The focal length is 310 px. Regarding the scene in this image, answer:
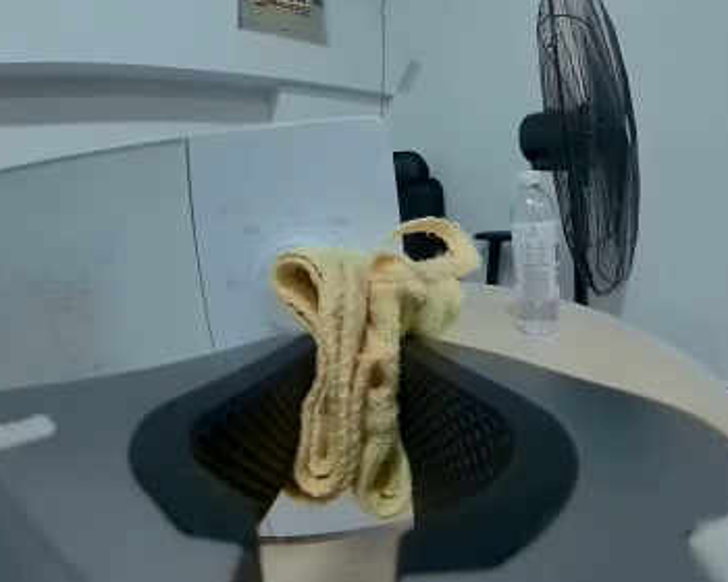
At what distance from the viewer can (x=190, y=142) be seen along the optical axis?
0.383 feet

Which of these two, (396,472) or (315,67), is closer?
(396,472)

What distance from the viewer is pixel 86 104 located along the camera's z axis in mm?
737

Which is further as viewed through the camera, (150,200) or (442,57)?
(442,57)

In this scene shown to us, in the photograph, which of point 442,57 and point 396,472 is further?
point 442,57

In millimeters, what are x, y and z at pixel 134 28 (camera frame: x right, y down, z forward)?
(-790, -802, 645)

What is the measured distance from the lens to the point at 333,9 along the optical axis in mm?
1091

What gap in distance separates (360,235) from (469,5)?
1.608 meters

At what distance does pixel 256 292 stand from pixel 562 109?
778 millimetres

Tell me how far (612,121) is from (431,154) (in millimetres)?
988

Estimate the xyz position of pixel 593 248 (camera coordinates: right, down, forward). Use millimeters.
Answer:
(605, -76, 729)

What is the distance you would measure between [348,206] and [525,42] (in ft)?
4.638

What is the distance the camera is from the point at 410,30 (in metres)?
1.257

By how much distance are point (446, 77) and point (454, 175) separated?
493mm

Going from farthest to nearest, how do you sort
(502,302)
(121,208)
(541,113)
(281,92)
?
(281,92), (541,113), (502,302), (121,208)

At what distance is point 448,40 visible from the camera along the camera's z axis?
1.156m

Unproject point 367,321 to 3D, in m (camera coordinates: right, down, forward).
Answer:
(0.001, 0.009, 0.099)

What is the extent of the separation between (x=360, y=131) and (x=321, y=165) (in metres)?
0.023

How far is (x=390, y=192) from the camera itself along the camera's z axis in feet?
0.437

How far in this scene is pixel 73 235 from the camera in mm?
122

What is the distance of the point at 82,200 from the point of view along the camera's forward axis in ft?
0.386

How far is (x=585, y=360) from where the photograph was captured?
34.3 centimetres

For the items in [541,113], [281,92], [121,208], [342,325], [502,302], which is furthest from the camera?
[281,92]
